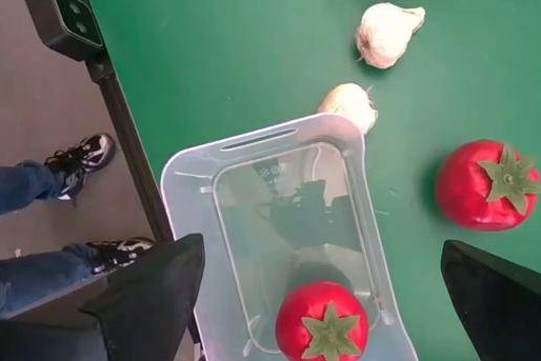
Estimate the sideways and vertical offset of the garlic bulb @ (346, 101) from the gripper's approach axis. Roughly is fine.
3 cm to the right and 3 cm up

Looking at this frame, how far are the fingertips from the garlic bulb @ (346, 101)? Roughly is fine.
About 18 cm

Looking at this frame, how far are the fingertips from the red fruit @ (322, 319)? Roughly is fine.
About 15 cm

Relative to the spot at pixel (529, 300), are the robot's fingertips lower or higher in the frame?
Higher

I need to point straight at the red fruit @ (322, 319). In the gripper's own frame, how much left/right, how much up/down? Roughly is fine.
1 cm to the right and 11 cm down

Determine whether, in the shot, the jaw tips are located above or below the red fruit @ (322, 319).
Above

